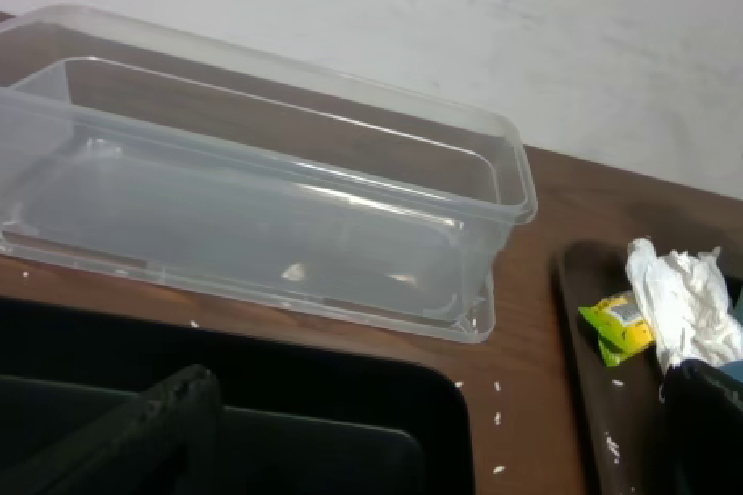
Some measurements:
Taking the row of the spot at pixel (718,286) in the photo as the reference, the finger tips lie below it.
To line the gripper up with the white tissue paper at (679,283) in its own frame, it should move 16.9 cm right and 13.9 cm down.
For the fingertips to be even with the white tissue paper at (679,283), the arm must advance 23.5 cm.
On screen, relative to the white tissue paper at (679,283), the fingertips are lower.
